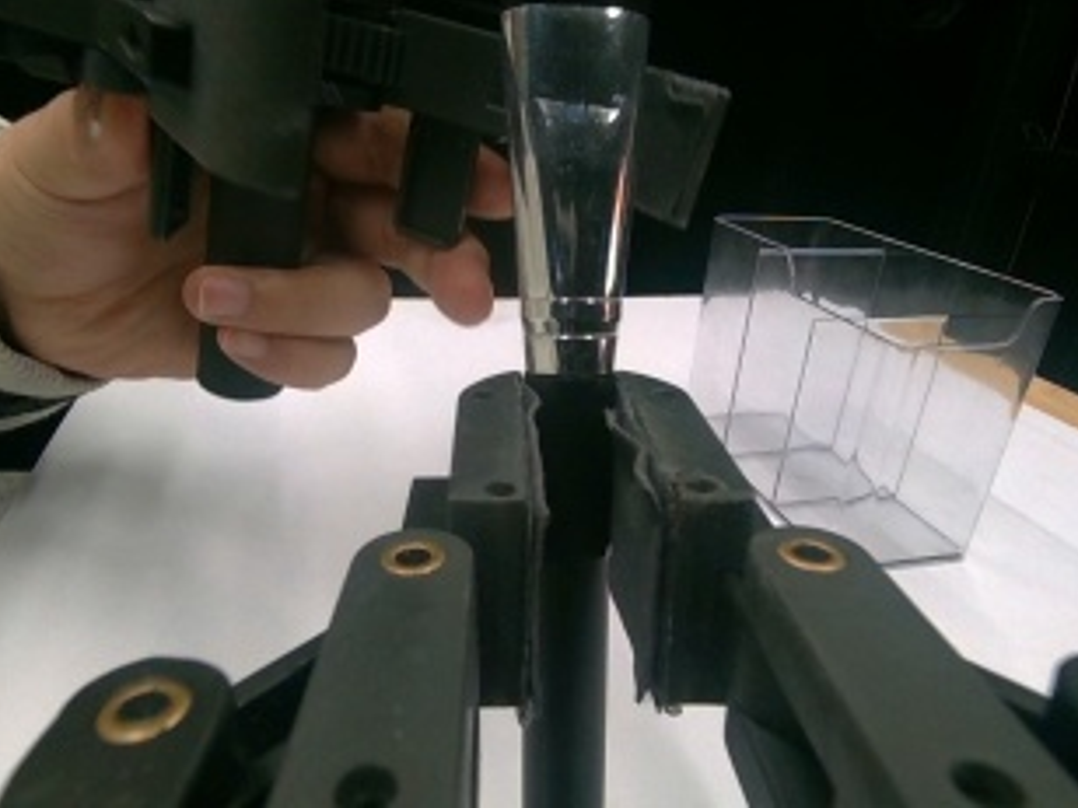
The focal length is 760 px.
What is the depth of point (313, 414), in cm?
35.1
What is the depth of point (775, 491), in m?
0.298
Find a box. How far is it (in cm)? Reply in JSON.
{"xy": [873, 344], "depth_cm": 24.1}
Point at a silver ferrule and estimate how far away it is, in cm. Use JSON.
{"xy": [579, 47], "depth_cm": 8.1}
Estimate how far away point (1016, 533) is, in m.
0.299
